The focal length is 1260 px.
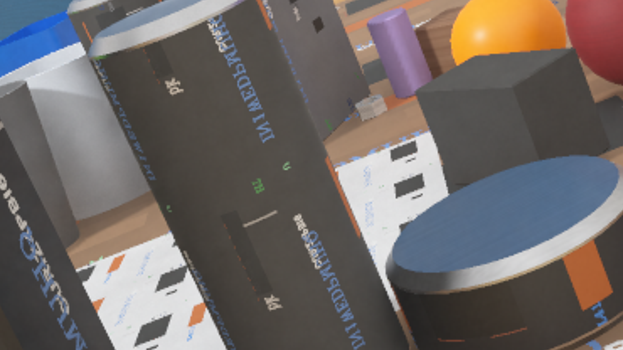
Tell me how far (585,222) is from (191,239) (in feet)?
0.38

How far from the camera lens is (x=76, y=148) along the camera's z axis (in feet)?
2.49

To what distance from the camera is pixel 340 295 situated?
381 millimetres

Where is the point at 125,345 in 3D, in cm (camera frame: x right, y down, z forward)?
(-7.6, 7.0, 53.5)

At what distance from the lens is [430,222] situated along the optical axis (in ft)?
1.36

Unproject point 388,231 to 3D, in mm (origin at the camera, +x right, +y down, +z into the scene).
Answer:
(32, 24, 533)

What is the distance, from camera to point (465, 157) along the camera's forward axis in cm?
53.6

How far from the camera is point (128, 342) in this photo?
537 mm

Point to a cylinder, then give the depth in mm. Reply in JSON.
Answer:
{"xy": [399, 53], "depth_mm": 725}

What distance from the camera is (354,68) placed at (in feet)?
2.52

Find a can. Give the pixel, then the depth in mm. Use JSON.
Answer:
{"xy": [524, 265], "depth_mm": 359}

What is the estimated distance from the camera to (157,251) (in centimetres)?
64.6

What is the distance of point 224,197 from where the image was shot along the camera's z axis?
1.205 feet
